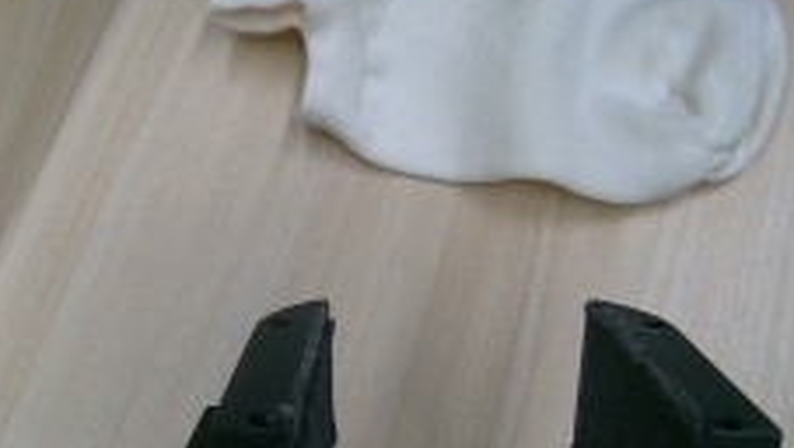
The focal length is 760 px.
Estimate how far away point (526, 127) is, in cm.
18.7
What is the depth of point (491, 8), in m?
0.199
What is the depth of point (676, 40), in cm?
19.3
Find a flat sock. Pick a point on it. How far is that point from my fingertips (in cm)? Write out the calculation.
Where the fingertips would meet: at (460, 355), depth ≈ 11.2 cm
Flat sock: at (526, 50), depth ≈ 19.4 cm
Ahead = object depth - fingertip depth = 19.4 - 11.2 = 8.2 cm
Right of the fingertips ≈ 2.5 cm
Down from the fingertips ≈ -7.3 cm
Distance = √(ahead² + right² + down²) = √(8.2² + 2.5² + (-7.3)²) = 11.3 cm
